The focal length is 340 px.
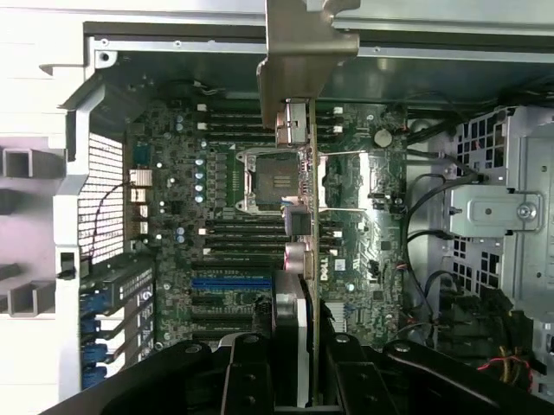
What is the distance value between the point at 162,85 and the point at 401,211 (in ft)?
0.93

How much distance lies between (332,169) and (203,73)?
6.76 inches

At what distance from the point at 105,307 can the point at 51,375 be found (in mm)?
224

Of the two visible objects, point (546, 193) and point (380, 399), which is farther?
point (546, 193)

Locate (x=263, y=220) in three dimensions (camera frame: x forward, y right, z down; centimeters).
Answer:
(38.6, -1.4, 1.0)

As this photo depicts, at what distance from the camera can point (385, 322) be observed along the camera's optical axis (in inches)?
15.61

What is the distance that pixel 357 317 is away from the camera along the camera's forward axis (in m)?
0.39

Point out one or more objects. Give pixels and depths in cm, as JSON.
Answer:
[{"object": "gpu", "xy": [299, 130], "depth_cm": 12.1}, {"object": "motherboard", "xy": [173, 251], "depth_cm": 38.7}]

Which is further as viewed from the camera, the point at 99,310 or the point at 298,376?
the point at 99,310

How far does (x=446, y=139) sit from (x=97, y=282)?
40.3 centimetres

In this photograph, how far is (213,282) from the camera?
38.6cm

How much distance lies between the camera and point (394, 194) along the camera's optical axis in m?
0.39

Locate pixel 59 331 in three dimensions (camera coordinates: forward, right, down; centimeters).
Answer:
(23.7, -15.3, 8.5)

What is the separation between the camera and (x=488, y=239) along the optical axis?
1.113ft

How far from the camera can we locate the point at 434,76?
0.29 metres

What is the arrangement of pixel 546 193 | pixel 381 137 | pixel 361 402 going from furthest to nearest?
pixel 381 137 → pixel 546 193 → pixel 361 402

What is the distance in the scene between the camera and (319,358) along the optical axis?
11.4 centimetres

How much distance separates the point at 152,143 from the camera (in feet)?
1.25
